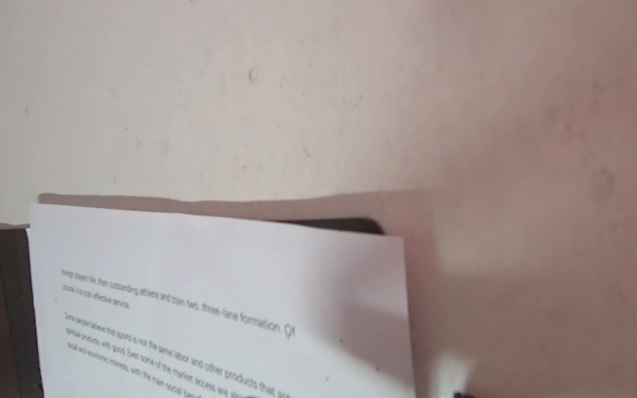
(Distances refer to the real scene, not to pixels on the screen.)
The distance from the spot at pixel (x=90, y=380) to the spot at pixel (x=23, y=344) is 8 cm.
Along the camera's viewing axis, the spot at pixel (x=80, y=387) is 21 cm out.
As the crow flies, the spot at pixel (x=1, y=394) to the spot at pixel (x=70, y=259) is 15 cm.
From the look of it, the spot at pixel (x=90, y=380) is 21 cm from the camera.
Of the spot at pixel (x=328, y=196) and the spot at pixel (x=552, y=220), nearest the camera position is the spot at pixel (x=552, y=220).
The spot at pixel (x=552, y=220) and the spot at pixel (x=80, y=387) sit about 22 cm from each other.
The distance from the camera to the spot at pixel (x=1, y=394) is 29 cm.
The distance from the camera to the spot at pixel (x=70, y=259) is 21 cm.
